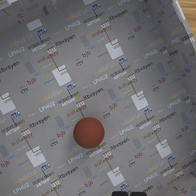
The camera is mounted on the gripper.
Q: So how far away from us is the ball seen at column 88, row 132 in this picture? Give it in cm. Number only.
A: 21.1
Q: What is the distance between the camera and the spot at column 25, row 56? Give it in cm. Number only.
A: 23.7
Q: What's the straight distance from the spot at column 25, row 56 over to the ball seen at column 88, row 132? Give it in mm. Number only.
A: 119
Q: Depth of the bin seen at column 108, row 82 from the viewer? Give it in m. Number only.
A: 0.246
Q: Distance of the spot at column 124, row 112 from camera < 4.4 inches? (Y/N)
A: N
